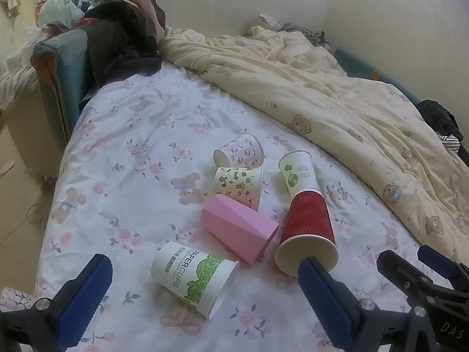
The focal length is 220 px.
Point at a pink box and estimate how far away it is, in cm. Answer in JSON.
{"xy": [242, 228], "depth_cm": 26.7}
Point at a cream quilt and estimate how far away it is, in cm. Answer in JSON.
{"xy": [363, 122], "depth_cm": 52.3}
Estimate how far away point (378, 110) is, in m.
0.587
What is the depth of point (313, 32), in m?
1.190
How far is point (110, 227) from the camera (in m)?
0.285
